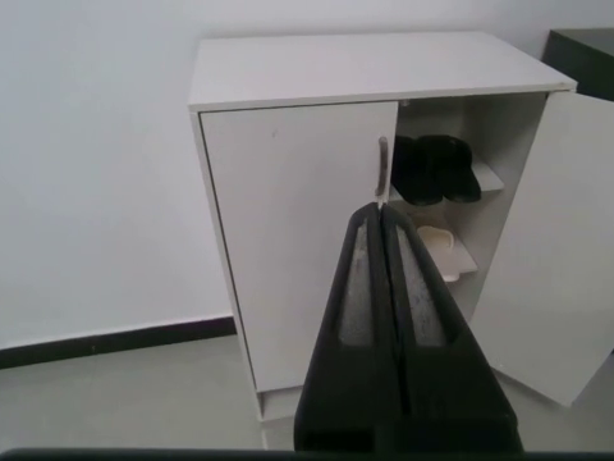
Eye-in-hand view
**Tell me the distance between the camera and point 246,360. Round it.**
roughly 75 centimetres

**closer to camera: point 594,204 or point 528,429?**
point 594,204

**Tell me how far into the scene point 111,265 sits, measured from the camera. Round it.**
roughly 92 centimetres

**How far is point 111,265 to point 246,360? Round it.**
roughly 38 centimetres

**Need depth of point 63,55 from the camera. Round it.**
roughly 66 centimetres

**If I'm looking through this camera, how far away is point 555,388? Round it.**
roughly 76 centimetres

**If I'm looking through this camera, how far away is point 521,59? Round it.**
roughly 57 centimetres

